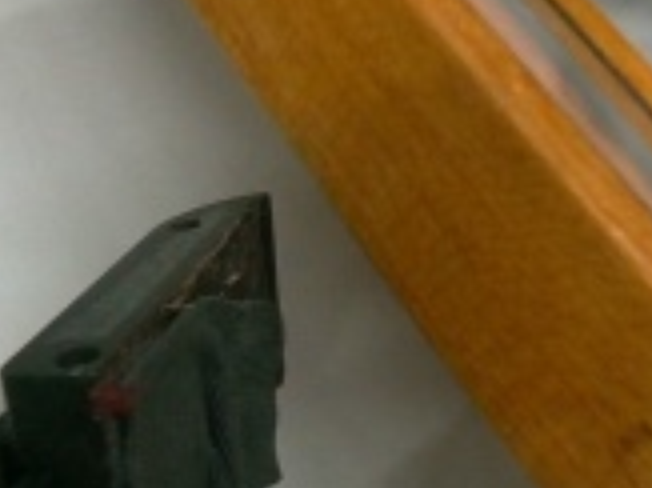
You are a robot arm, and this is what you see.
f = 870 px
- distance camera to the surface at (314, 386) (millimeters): 152
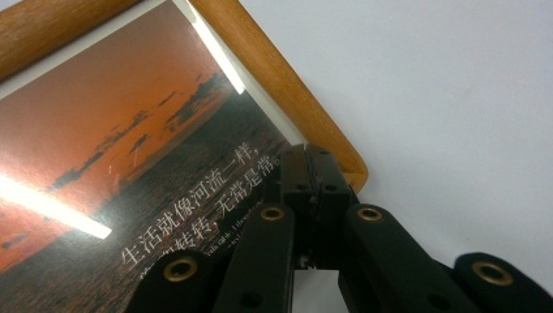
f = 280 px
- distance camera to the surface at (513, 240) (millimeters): 118
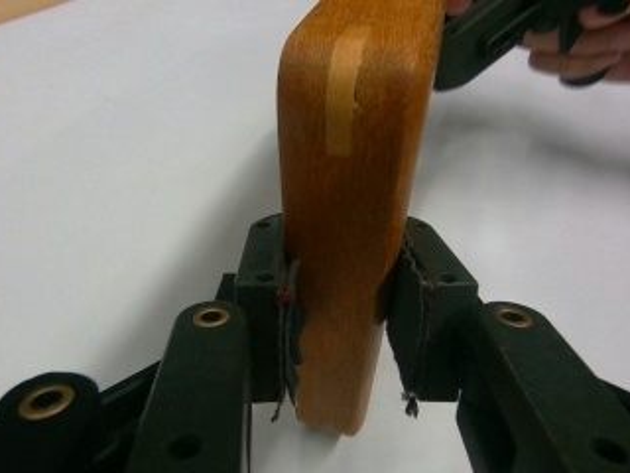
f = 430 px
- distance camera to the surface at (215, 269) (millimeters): 185
